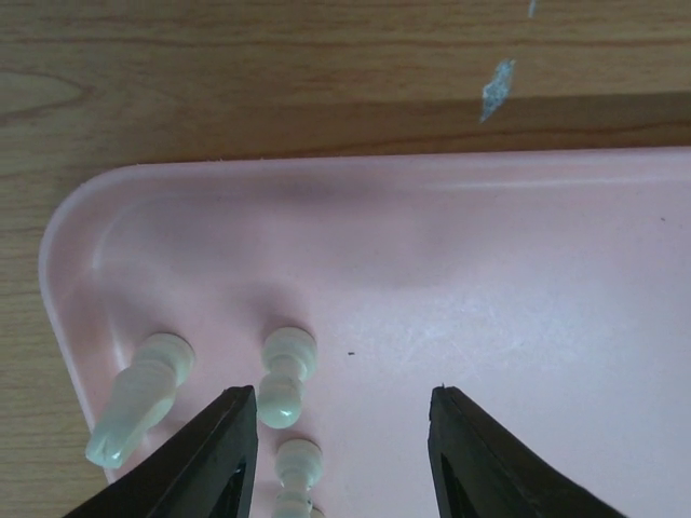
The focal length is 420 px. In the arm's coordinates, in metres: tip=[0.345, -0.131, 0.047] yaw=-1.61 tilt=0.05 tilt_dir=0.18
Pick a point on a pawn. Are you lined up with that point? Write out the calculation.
Pawn: pixel (288, 355)
Where the gripper would land: (345, 337)
Gap right in the picture ~ -0.015 m
Gap up in the picture ~ 0.000 m
Picture right, in the arm's axes = (cos(yaw), sin(yaw)) = (cos(-1.61), sin(-1.61)) = (-0.039, -0.999)
Picture up, in the arm's axes = (-sin(yaw), cos(yaw)) = (0.999, -0.039)
Move = gap right * picture right + gap up * picture up = -0.015 * (-0.039, -0.999) + 0.000 * (0.999, -0.039) = (0.001, 0.015) m
Target = tip + move = (0.345, -0.131) + (0.001, 0.015) = (0.346, -0.116) m
Distance to move = sqrt(0.001**2 + 0.015**2) = 0.015 m
Lined up (within 0.02 m)? 0.015 < 0.02, so yes
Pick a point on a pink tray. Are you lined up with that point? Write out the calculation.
Pink tray: pixel (522, 280)
Where the gripper would land: (345, 337)
Gap right in the picture ~ 0.049 m
Gap up in the picture ~ 0.020 m
Picture right, in the arm's axes = (cos(yaw), sin(yaw)) = (cos(-1.61), sin(-1.61)) = (-0.039, -0.999)
Picture up, in the arm's axes = (-sin(yaw), cos(yaw)) = (0.999, -0.039)
Move = gap right * picture right + gap up * picture up = 0.049 * (-0.039, -0.999) + 0.020 * (0.999, -0.039) = (0.018, -0.050) m
Target = tip + move = (0.345, -0.131) + (0.018, -0.050) = (0.363, -0.181) m
Distance to move = sqrt(0.018**2 + (-0.050)**2) = 0.053 m
Lined up (within 0.02 m)? 0.053 >= 0.02, so no
